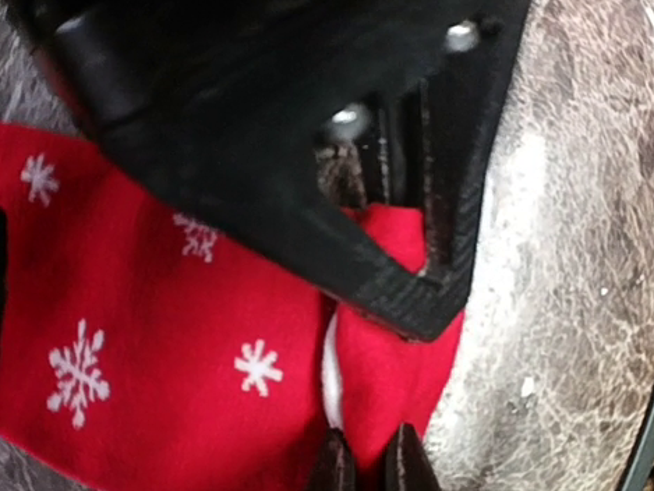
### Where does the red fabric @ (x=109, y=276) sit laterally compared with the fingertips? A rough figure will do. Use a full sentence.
The TCP must translate sideways to align with the red fabric @ (x=109, y=276), by 6cm left.

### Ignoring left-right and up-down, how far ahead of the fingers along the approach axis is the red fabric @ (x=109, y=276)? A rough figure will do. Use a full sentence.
The remaining forward travel before the fingers are even with the red fabric @ (x=109, y=276) is 2cm.

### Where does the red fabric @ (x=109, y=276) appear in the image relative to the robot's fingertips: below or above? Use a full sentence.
The red fabric @ (x=109, y=276) appears above the robot's fingertips in the image.

